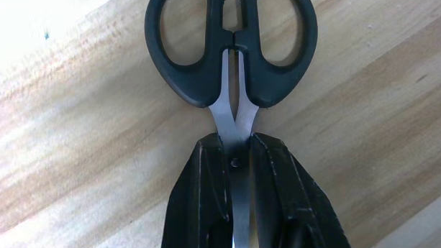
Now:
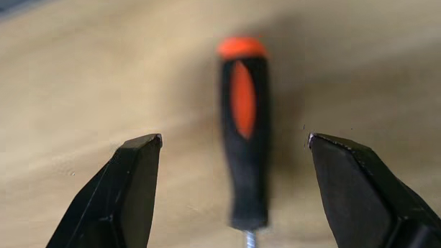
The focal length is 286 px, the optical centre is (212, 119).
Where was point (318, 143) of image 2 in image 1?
on the gripper
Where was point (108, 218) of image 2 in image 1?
on the gripper
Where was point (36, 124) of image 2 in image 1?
out of view
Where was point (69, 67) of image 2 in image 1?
out of view
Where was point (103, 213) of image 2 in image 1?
on the gripper
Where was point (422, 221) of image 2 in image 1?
on the gripper
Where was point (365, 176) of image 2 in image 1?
on the gripper
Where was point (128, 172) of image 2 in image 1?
on the gripper
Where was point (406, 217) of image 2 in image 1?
on the gripper
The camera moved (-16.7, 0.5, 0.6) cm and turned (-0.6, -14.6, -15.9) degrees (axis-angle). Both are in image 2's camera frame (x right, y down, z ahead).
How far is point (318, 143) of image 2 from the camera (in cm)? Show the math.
Match in image 1: it moves with the camera, so can't triangulate
Depth by eye: about 10.3 cm
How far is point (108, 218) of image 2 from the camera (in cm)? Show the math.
Match in image 1: it moves with the camera, so can't triangulate
Depth by eye: about 6.3 cm
